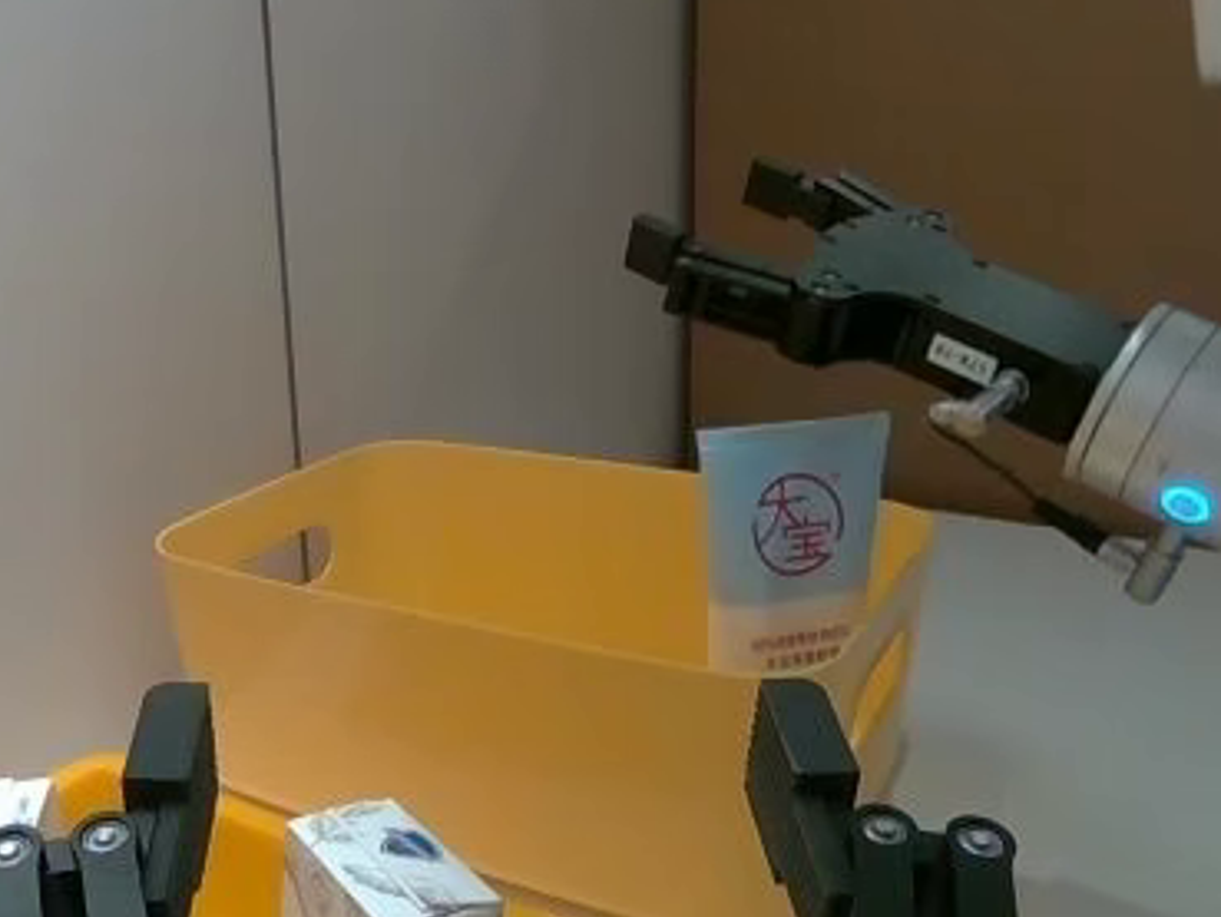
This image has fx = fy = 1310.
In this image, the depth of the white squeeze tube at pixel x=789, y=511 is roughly 47.5cm.
